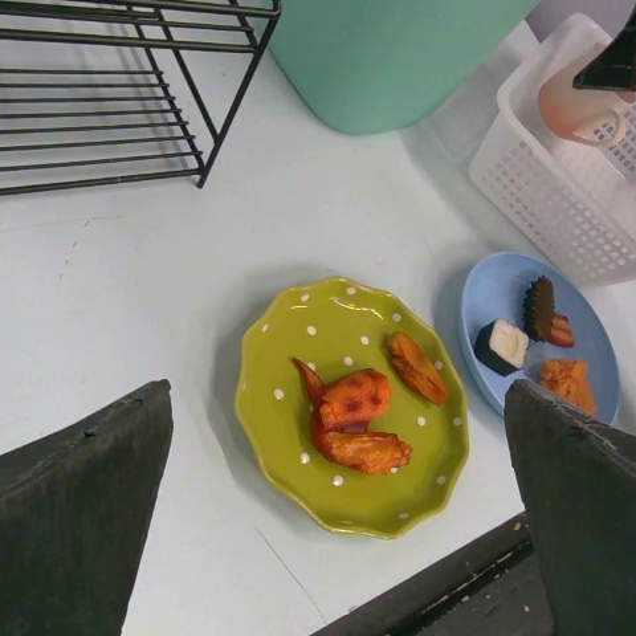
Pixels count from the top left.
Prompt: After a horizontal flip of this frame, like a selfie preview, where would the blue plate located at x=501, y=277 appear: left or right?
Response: left

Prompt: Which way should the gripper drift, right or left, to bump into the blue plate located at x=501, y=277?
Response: right

